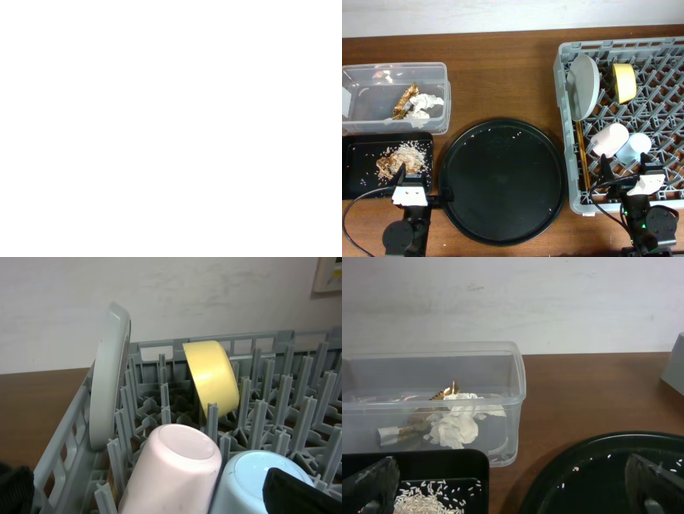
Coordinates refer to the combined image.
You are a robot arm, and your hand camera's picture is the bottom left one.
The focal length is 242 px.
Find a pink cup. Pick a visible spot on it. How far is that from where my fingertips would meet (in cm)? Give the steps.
Where the fingertips would meet: at (146, 479), depth ≈ 9.5 cm
Pink cup: at (171, 466), depth ≈ 17.2 cm
Forward = object depth - fingertip depth = 17.2 - 9.5 = 7.7 cm
Right of the fingertips ≈ 1.7 cm
Down from the fingertips ≈ 1.9 cm
Distance = sqrt(forward^2 + right^2 + down^2) = sqrt(7.7^2 + 1.7^2 + 1.9^2) = 8.1 cm
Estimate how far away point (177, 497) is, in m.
0.171
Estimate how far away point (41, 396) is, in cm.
53.2
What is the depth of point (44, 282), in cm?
54.7
